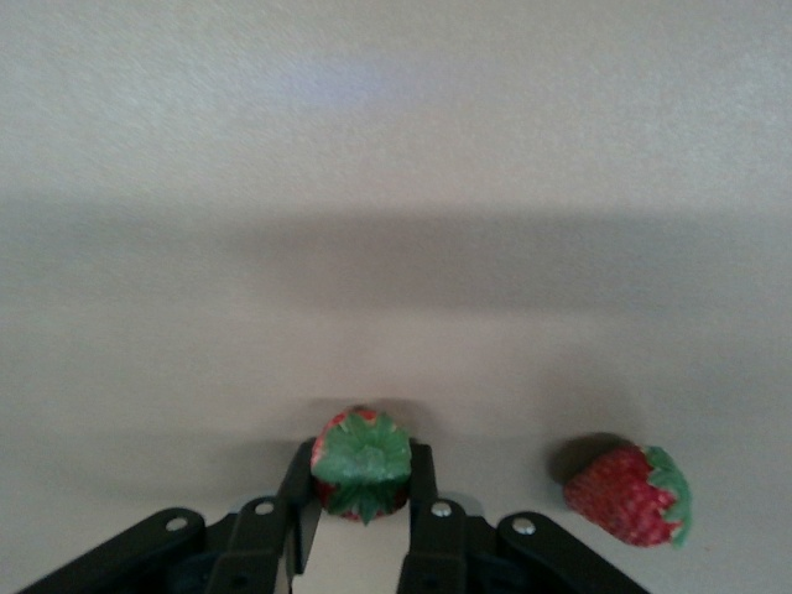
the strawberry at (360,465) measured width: 2.8 cm.
